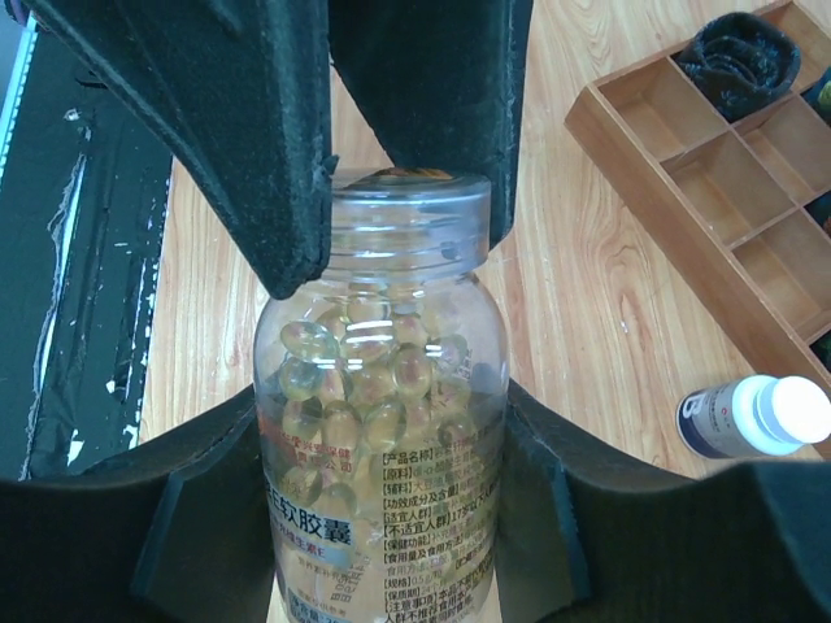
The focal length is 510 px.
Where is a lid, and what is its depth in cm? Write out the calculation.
Location: (795, 408)
Opposite edges: (793, 377), (793, 441)
Span in pixels = 441 - 377 = 64 px
True span ~ 3.8 cm
Distance from the camera = focal length * true span / span in pixels = 510 * 3.8 / 64 = 30.3 cm
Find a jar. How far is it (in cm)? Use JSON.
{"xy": [382, 360], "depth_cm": 8.2}
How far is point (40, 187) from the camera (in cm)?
37.1
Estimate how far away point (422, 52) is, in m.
0.097
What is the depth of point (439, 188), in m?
0.083
